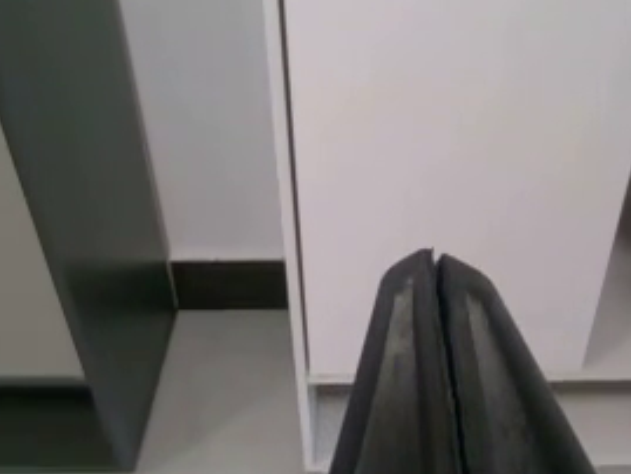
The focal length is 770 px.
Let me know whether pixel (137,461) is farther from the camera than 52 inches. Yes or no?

no

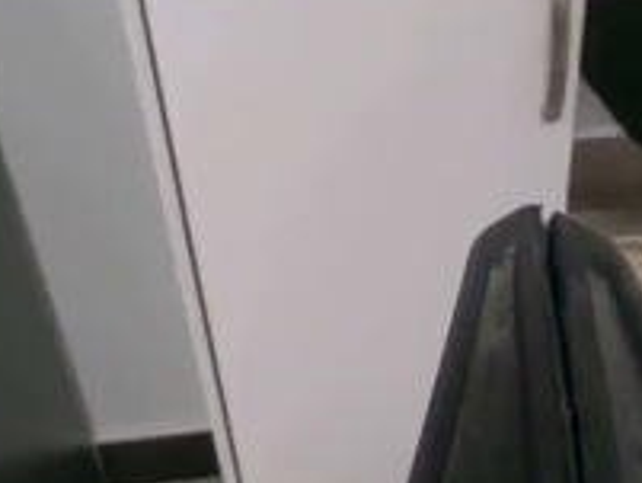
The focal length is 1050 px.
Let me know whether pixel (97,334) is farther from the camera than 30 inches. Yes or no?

yes

